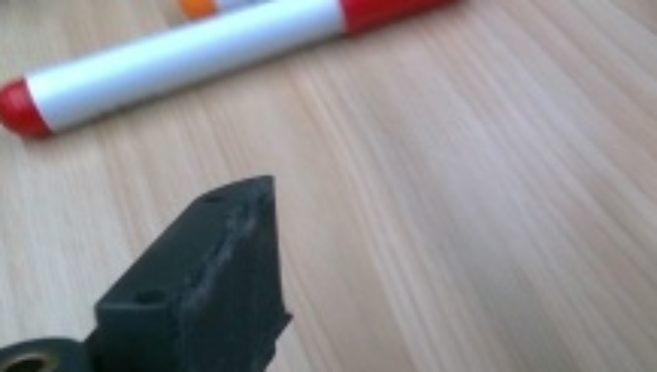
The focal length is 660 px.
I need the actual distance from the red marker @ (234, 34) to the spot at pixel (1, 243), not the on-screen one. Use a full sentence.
The actual distance between the red marker @ (234, 34) and the spot at pixel (1, 243) is close to 0.076 m.
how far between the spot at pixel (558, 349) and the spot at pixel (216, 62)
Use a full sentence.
The distance separating the spot at pixel (558, 349) and the spot at pixel (216, 62) is roughly 0.115 m.
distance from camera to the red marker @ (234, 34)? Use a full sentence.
The red marker @ (234, 34) has a depth from the camera of 0.183 m.
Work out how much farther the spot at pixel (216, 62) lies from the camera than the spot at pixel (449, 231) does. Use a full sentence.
The difference in camera distance, the spot at pixel (216, 62) minus the spot at pixel (449, 231), is 0.025 m.
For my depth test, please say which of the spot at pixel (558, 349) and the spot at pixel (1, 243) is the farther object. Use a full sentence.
Between the spot at pixel (558, 349) and the spot at pixel (1, 243), the one lying at greater depth is the spot at pixel (1, 243).
